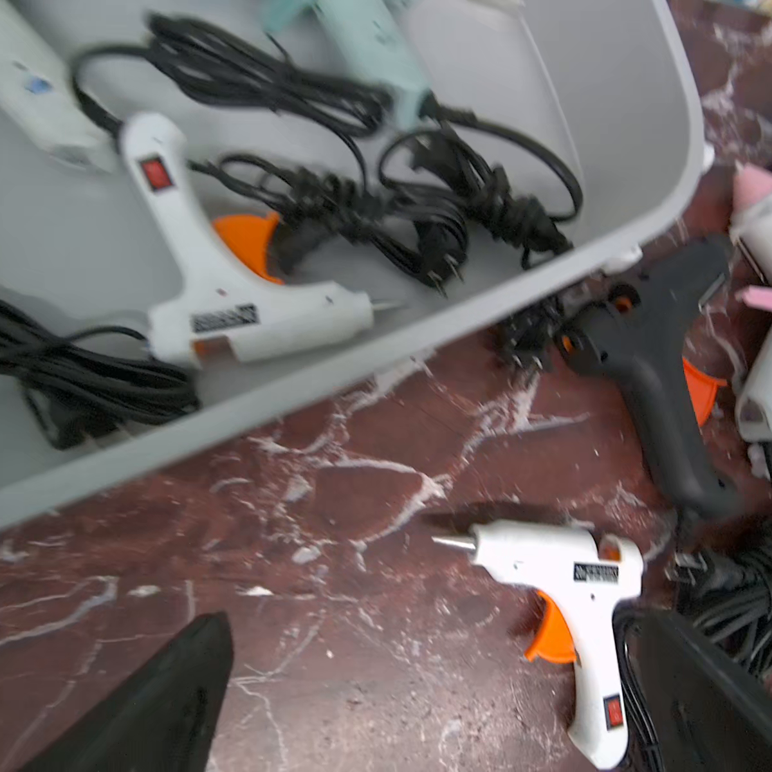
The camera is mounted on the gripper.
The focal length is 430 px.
Prompt: From the wrist camera view, how far is the marble from the fingertips? Roughly is fine. Reply in plain English.
Response: The Euclidean distance from the gripper fingertips to the marble is 150 mm.

Prompt: What's the spacing between the jaw tips and the white glue gun at (x=583, y=574)? Roughly is fine. Reply in plain English.
Response: Right now, the white glue gun at (x=583, y=574) is 172 mm from the gripper tips.

